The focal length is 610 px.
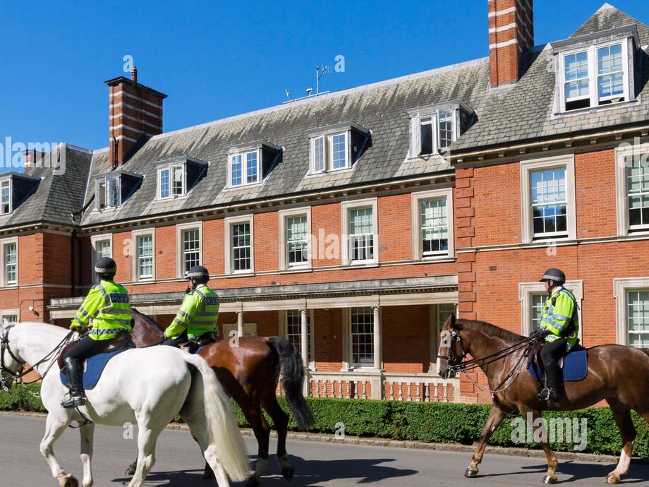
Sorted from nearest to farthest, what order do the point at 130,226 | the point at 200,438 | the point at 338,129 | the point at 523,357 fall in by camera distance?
the point at 200,438, the point at 523,357, the point at 338,129, the point at 130,226

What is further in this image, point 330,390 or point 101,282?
point 330,390

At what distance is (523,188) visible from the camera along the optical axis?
53.0 ft

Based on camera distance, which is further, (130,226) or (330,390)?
(130,226)

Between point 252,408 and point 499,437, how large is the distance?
551 cm

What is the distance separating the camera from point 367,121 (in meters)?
23.4

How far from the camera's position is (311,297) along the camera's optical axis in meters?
20.0

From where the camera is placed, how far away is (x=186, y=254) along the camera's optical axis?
2532 centimetres

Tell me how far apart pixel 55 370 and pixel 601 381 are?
7.50 meters

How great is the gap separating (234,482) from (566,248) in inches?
419

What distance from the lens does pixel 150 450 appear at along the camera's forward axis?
717cm

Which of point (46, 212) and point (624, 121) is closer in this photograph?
point (624, 121)

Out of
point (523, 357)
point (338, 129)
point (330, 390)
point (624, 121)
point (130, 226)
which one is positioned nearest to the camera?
point (523, 357)

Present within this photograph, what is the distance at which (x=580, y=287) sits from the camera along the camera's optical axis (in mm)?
15313

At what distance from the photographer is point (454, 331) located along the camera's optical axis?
380 inches

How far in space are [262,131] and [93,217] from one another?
9070mm

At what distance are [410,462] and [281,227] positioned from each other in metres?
13.5

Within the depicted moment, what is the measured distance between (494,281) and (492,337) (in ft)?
23.5

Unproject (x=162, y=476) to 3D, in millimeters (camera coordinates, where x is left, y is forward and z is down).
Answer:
(2526, 9358, 3638)

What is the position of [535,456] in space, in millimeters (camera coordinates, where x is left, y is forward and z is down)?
(-3887, 10876, 3910)

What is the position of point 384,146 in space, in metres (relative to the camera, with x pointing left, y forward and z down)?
(-2.12, 21.80, -3.43)

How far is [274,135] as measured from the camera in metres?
26.0

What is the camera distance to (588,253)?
50.3ft
